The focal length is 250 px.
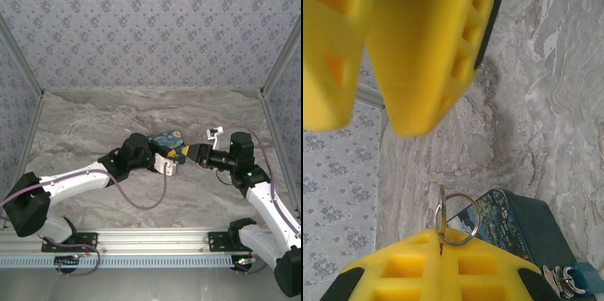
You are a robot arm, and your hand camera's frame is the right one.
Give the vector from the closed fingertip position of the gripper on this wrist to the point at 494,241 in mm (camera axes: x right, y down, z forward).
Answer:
(41, 45, 126)

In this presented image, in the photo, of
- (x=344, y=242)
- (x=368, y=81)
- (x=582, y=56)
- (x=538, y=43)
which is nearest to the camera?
(x=582, y=56)

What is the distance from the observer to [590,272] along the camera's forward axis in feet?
0.701

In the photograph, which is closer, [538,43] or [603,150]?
[603,150]

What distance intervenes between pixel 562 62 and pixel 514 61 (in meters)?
0.079

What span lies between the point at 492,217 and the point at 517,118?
156mm

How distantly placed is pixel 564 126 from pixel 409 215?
327 millimetres

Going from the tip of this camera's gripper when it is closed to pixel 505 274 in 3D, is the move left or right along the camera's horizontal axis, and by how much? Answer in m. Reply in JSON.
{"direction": "right", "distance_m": 0.018}

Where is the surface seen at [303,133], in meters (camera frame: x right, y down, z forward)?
(-0.379, -0.044, 0.593)

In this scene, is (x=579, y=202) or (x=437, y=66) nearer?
(x=437, y=66)

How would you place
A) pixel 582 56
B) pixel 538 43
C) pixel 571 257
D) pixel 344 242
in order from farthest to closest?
1. pixel 344 242
2. pixel 538 43
3. pixel 582 56
4. pixel 571 257

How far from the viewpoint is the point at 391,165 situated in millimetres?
598

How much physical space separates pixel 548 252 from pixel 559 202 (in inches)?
2.70

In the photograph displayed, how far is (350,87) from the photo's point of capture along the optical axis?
51 mm

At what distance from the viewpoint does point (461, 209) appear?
37.1 centimetres

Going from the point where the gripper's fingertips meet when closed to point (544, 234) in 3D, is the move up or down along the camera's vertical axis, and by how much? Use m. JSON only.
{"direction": "down", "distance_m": 0.040}

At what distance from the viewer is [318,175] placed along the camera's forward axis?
1.879 feet

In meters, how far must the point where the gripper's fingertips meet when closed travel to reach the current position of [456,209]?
0.291

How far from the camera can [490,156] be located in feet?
1.159

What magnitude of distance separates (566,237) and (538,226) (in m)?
0.045

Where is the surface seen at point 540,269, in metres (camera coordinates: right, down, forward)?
(0.066, 0.089, 0.188)

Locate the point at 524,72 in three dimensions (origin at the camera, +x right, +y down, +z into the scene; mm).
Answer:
(97, -107, 344)

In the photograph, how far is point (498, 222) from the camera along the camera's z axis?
0.222 m

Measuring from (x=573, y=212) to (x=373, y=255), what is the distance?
0.757 feet

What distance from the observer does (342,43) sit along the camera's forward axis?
4.5 centimetres

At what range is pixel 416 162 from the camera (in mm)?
508

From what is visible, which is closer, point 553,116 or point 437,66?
point 437,66
